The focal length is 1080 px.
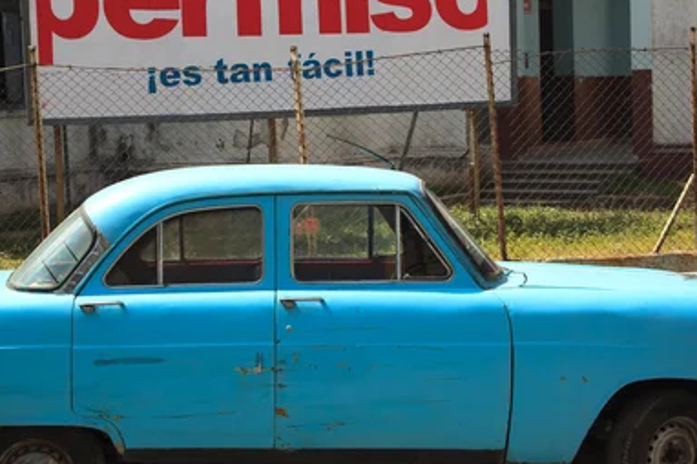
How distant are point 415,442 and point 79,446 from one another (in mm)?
1431

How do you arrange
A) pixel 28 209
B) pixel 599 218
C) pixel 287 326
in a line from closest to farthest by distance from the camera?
pixel 287 326
pixel 599 218
pixel 28 209

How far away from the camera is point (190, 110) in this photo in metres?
10.3

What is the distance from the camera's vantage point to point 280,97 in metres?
10.4

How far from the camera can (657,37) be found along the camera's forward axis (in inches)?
587

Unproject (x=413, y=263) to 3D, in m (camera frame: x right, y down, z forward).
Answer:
(0.28, 0.14, 4.74)

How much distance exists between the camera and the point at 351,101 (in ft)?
34.7

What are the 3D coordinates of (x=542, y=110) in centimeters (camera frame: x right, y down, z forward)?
(311, -195, 1739)

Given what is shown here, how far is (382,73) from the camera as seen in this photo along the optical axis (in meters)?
10.6

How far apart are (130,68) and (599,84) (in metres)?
10.1

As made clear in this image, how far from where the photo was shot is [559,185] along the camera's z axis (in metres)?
14.7

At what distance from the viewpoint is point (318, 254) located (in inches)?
188

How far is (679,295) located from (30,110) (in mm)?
6458

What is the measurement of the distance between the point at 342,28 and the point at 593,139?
7639 millimetres

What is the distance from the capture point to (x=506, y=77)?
470 inches

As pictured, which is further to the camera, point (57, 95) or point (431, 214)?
point (57, 95)

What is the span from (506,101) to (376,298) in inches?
262

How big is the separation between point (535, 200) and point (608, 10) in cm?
613

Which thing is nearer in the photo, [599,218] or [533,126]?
[599,218]

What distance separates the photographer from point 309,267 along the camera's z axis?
4687mm

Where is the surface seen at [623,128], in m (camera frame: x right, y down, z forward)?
(4.28, -1.61, 16.97)

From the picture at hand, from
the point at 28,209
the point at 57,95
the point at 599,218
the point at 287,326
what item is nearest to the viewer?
the point at 287,326

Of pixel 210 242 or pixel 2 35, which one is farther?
pixel 2 35
